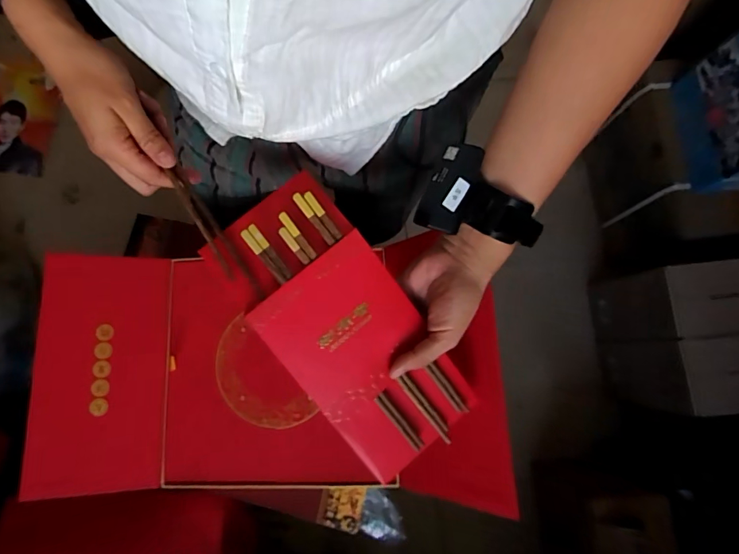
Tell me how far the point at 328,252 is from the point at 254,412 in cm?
26.9

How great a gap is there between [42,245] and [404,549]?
4.770 ft

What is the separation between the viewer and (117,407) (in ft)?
1.666

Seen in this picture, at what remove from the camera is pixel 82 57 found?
1.006 feet

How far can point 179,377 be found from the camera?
1.778 ft

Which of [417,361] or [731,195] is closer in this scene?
[417,361]

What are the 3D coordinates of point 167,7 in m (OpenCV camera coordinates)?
(-0.099, -0.132, 0.205)

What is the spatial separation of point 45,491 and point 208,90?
0.481m

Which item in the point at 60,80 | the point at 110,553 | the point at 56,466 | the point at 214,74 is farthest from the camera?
the point at 110,553

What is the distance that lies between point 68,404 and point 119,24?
438 millimetres

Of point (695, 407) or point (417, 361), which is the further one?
point (695, 407)

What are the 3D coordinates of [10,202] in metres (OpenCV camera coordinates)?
(-1.168, -0.241, 1.302)

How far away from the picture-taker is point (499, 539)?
1306 millimetres

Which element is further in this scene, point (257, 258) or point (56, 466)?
point (56, 466)

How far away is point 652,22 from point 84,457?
0.658 metres

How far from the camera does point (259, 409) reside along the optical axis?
1.743 ft

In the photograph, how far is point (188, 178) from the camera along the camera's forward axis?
377 millimetres

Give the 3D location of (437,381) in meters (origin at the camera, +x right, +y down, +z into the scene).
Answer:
(0.060, 0.097, 0.418)

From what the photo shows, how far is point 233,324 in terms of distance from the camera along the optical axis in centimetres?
55.5

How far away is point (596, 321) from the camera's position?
1373 millimetres

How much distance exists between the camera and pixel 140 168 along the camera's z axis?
354 millimetres

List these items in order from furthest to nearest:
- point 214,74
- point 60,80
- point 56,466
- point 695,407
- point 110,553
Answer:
point 695,407
point 110,553
point 56,466
point 60,80
point 214,74

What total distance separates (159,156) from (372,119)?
0.621 feet
